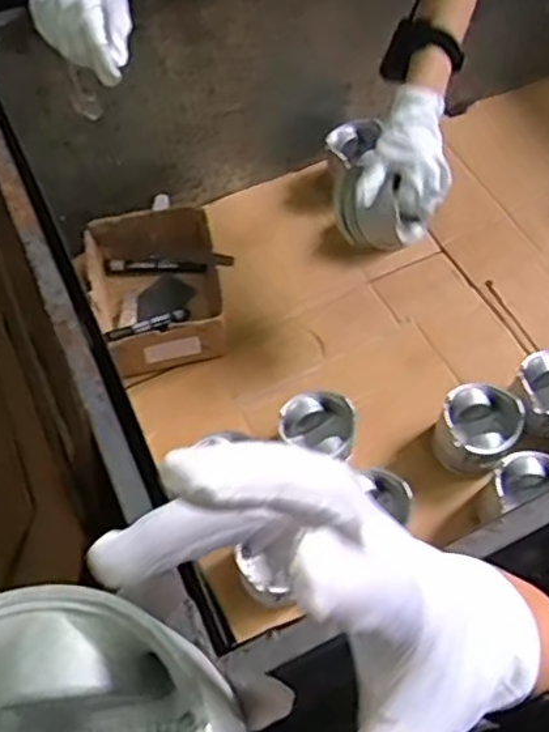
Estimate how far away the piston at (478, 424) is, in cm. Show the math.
Opposite edges: (433, 429), (524, 429)
Real span ≈ 11.1 cm
Span in the image = 524 − 433 = 91 px
Focal length ≈ 740 px
Depth = focal length × real span ÷ span in the image = 740 × 11.1 ÷ 91 = 90.3 cm
